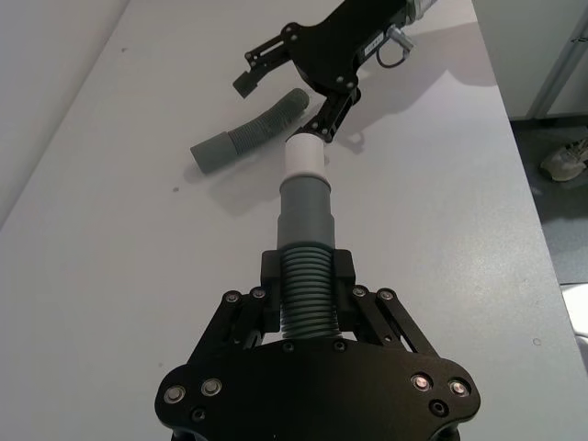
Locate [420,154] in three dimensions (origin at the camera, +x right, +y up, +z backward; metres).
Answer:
(0.117, 0.062, -0.333)

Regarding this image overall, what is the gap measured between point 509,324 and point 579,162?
1.06m

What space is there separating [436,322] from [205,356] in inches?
7.28

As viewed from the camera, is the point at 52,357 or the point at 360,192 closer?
the point at 52,357

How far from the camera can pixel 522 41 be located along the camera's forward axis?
0.93 m

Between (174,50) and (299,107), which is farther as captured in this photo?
(174,50)

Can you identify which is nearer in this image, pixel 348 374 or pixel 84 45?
pixel 348 374

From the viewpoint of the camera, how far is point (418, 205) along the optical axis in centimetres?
30.5

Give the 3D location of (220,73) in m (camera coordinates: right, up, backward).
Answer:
(-0.084, 0.174, -0.420)

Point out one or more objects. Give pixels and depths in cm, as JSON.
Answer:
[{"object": "shoe", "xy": [569, 156], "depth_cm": 104.6}]

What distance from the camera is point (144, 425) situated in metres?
0.22

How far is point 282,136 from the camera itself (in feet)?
1.18

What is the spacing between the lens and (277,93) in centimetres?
39.7

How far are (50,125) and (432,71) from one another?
0.41 meters

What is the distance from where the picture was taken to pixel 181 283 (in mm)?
274

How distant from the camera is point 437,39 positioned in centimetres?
42.0

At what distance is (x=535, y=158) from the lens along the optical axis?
1.17 meters

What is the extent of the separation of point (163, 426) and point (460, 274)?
22.8 cm
